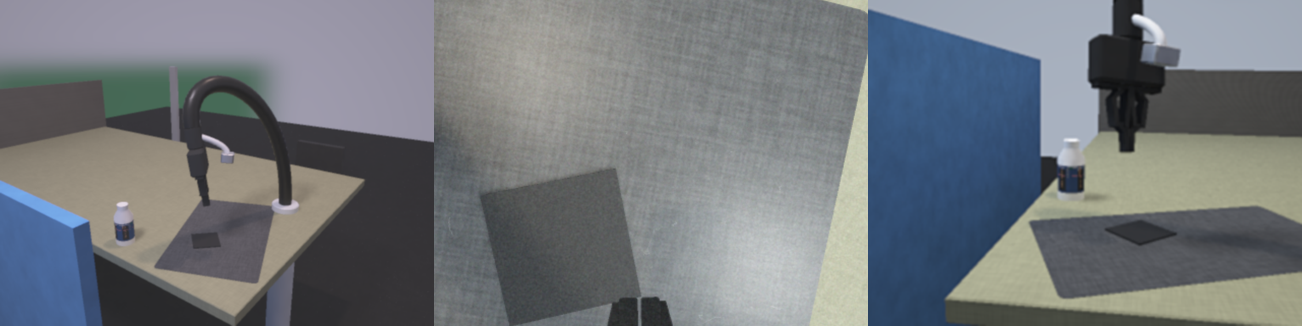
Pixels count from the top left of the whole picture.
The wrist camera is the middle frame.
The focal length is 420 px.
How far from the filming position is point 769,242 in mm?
255

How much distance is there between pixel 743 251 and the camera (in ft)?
0.832

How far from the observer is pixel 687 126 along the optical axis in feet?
0.808

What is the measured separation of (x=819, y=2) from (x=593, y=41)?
0.136 m

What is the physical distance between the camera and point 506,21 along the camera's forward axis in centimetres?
23.2

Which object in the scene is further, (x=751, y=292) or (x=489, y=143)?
(x=751, y=292)

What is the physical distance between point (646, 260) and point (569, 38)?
0.136 m

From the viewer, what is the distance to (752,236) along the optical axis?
0.254 metres

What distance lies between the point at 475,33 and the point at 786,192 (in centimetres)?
20.2

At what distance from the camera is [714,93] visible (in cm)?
24.7

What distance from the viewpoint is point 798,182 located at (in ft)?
0.839

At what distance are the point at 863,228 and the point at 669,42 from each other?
0.166 metres

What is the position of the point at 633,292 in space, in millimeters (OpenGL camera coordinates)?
(-10, -77, -244)

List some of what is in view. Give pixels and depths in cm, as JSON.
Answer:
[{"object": "tile", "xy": [561, 246], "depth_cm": 23.8}]

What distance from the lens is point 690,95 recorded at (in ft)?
0.805

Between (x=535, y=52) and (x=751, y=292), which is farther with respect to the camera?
(x=751, y=292)

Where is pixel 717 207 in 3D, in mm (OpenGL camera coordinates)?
(40, -27, -251)
